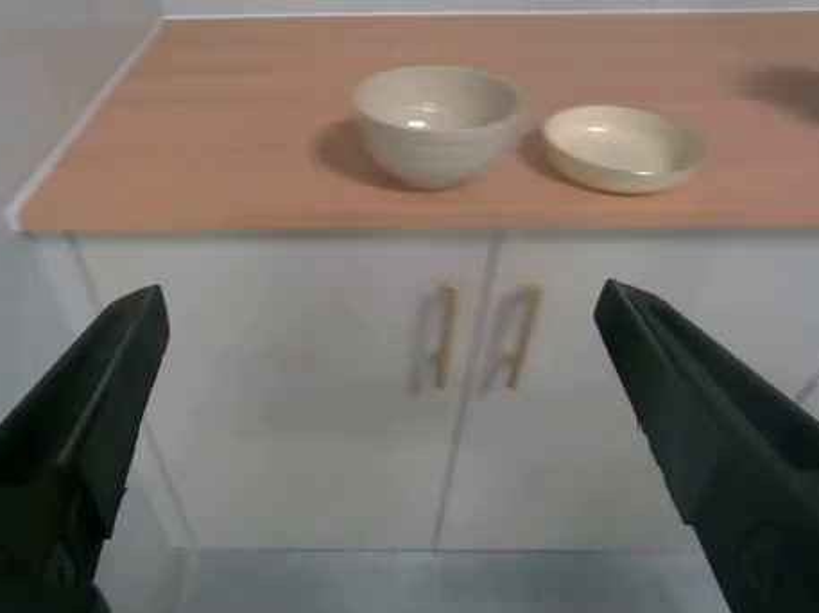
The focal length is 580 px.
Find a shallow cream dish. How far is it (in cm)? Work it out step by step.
Pixel: (622, 147)
Edge pixels: (545, 150), (698, 150)
Span in the image = 698 - 545 = 153 px
Real span ≈ 14.4 cm
Depth = focal length · real span / span in the image = 580 · 14.4 / 153 = 54.6 cm
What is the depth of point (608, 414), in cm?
71.4
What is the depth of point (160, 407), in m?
0.697
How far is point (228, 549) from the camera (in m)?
0.972
